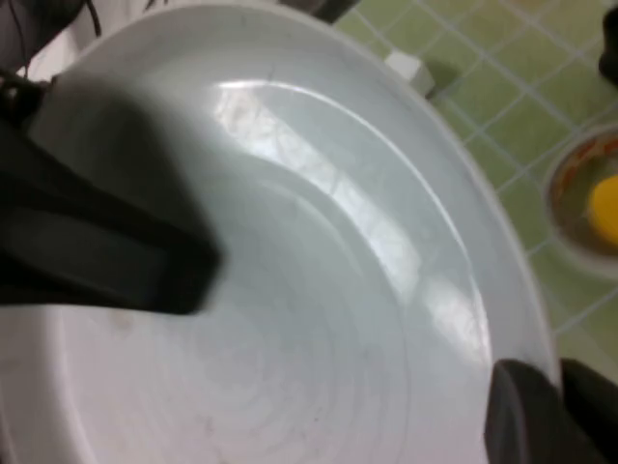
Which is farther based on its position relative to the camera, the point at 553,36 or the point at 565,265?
the point at 553,36

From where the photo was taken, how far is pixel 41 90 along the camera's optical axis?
197mm

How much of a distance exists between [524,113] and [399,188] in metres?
0.301

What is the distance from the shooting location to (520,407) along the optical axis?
0.313 feet

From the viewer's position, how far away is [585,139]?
1.159 ft

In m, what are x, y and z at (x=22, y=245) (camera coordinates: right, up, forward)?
(-0.078, 0.000, 0.162)

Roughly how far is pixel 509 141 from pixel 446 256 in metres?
0.294

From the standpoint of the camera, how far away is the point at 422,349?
0.142m

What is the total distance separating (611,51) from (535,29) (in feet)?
0.231

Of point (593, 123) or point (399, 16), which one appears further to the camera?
point (399, 16)

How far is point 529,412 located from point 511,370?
1.6 centimetres

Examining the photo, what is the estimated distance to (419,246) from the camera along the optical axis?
140mm

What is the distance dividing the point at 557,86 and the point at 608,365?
19.1cm

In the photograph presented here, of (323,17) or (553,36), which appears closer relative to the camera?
(553,36)

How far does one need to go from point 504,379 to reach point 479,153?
322mm

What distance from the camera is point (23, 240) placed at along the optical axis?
161 mm

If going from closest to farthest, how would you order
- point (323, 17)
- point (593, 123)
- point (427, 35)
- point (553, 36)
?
1. point (593, 123)
2. point (553, 36)
3. point (427, 35)
4. point (323, 17)

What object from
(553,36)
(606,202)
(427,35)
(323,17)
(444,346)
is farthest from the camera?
(323,17)

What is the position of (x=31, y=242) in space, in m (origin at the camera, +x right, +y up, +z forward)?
(-0.075, 0.001, 0.162)

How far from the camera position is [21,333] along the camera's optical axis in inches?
7.96

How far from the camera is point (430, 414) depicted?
140 mm

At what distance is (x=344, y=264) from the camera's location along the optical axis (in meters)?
0.153

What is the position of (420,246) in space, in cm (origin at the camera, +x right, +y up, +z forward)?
(2.7, -0.1, 14.0)
